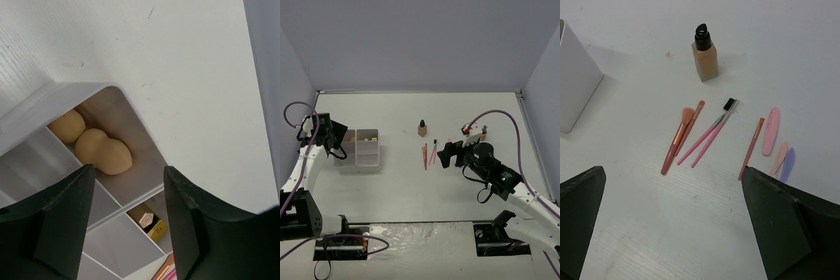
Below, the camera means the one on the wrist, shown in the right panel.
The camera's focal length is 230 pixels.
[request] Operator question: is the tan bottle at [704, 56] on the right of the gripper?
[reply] Yep.
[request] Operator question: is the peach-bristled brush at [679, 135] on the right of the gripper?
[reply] Yep.
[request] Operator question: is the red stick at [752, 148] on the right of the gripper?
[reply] Yep.
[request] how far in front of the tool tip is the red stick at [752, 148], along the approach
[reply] Roughly 13.1 cm.
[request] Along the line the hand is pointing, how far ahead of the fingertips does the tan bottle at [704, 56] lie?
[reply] Roughly 24.1 cm.
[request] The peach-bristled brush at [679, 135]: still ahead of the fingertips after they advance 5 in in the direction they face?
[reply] Yep.
